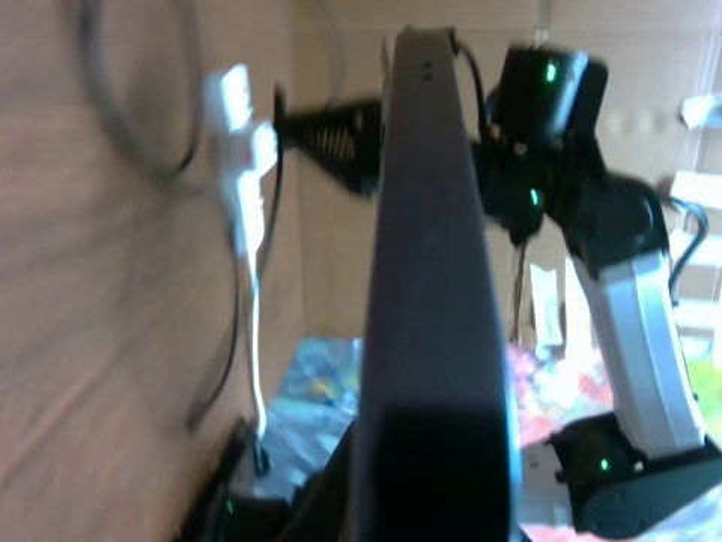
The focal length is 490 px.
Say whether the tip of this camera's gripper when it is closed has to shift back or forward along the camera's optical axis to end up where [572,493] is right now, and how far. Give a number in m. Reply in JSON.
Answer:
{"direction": "back", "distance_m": 0.028}

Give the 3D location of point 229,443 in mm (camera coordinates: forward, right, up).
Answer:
(593, -157, -207)

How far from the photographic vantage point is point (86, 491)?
33.0cm

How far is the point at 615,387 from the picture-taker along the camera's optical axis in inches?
15.51

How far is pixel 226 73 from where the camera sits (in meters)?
0.50

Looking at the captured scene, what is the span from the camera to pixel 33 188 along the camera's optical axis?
10.98 inches

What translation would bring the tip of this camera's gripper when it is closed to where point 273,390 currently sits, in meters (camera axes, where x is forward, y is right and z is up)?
(0.687, -0.142, -0.156)

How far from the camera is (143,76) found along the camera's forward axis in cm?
38.8

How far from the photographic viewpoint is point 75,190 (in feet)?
1.03

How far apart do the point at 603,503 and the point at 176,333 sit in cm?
44.1

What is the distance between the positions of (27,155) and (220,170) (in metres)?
0.28

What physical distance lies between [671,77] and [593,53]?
0.15m

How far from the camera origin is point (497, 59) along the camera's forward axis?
0.86m

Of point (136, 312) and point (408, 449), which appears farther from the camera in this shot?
point (136, 312)

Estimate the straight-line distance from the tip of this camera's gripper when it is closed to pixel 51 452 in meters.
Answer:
0.28

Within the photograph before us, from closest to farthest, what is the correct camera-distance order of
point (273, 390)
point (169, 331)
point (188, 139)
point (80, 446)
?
point (80, 446) → point (169, 331) → point (188, 139) → point (273, 390)

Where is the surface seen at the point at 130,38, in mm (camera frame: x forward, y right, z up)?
(368, -170, 172)

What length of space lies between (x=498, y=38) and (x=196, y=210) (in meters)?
0.65

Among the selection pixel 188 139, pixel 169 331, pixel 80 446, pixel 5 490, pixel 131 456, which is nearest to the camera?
pixel 5 490

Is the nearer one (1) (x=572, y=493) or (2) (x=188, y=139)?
(1) (x=572, y=493)

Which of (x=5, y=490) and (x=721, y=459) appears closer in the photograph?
(x=5, y=490)

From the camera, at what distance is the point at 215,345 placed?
54.5cm

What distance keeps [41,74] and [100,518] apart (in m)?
0.29

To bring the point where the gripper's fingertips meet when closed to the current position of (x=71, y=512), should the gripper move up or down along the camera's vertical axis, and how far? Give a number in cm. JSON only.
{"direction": "down", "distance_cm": 11.9}

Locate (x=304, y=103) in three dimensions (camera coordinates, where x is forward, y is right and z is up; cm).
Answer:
(91.2, -10.3, 31.1)

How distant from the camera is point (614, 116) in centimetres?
87.6

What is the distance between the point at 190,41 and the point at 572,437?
1.691ft
